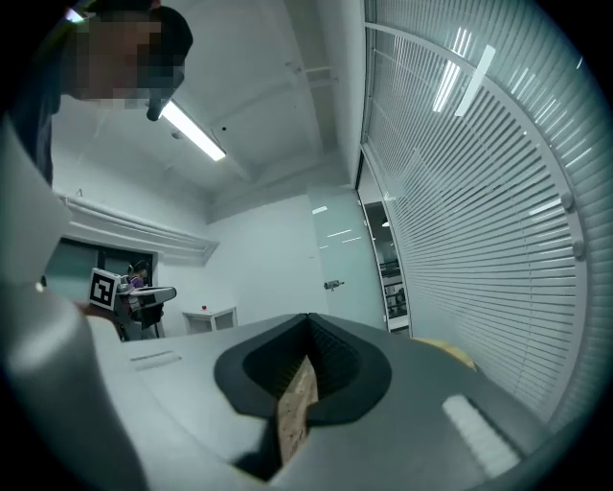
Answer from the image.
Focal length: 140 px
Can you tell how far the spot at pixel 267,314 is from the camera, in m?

2.216 m

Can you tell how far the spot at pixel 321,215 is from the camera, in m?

1.731 m

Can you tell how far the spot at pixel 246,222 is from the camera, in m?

2.625 m

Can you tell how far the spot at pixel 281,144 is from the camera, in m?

2.336 m

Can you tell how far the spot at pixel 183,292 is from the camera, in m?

2.132 m

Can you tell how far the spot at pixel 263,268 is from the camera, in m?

2.374 m

